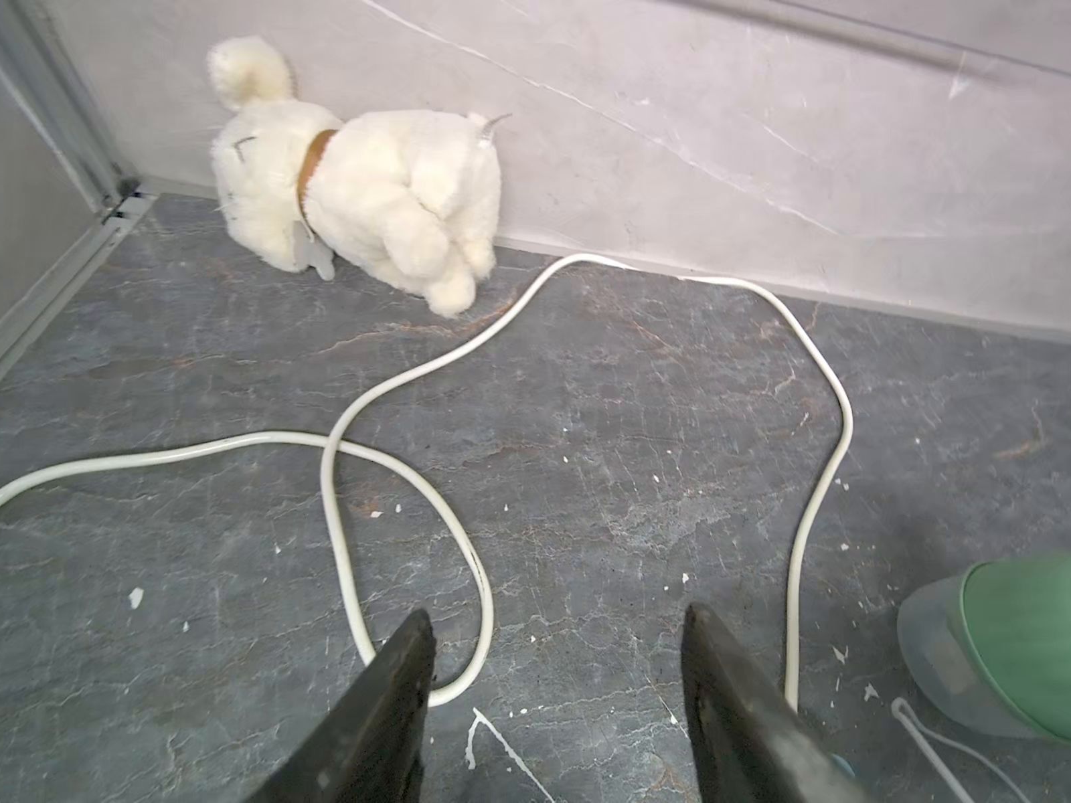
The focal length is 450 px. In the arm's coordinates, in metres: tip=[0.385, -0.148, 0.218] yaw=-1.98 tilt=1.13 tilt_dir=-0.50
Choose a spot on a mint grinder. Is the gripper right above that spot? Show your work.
Mint grinder: pixel (1063, 647)
Where the gripper would land: (492, 710)
Offset right in the image ≈ 0.277 m
Offset up in the image ≈ 0.019 m
Image right, in the arm's axes = (cos(yaw), sin(yaw)) = (cos(-1.98), sin(-1.98)) = (-0.398, -0.917)
Image up, in the arm's axes = (-sin(yaw), cos(yaw)) = (0.917, -0.398)
Move = offset right * image right + offset up * image up = 0.277 * (-0.398, -0.917) + 0.019 * (0.917, -0.398) = (-0.093, -0.262) m
Target = tip + move = (0.385, -0.148) + (-0.093, -0.262) = (0.292, -0.410) m
Distance to move = sqrt((-0.093)^2 + (-0.262)^2) = 0.278 m
Lined up (within 0.02 m)? 0.278 >= 0.02, so no
